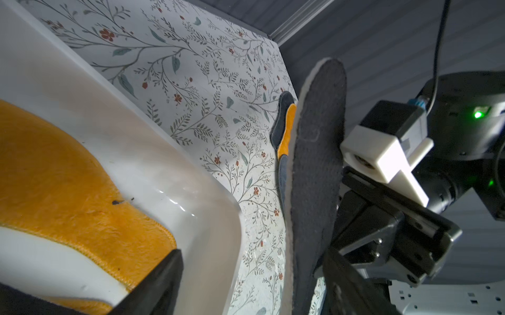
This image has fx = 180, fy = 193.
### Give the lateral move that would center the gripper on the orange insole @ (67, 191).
Left 16.2 centimetres.

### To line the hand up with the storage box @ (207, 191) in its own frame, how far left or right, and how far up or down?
Left 5.4 centimetres, then down 4.3 centimetres.

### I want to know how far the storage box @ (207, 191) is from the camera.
About 21.5 centimetres.

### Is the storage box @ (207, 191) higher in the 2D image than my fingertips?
Yes.

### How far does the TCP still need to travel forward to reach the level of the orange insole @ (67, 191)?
About 6.4 centimetres.

